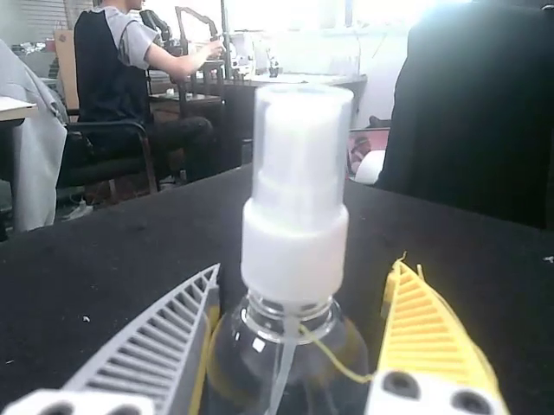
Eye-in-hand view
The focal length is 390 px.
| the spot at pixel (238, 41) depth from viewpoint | 272cm |
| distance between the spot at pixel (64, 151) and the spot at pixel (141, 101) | 43cm |
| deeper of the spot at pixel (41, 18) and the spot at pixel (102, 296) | the spot at pixel (41, 18) |
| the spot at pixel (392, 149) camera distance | 68cm |
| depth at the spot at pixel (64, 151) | 177cm |
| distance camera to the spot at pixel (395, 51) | 226cm |
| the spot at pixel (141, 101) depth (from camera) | 193cm |
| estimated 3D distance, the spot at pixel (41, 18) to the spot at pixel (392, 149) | 270cm |
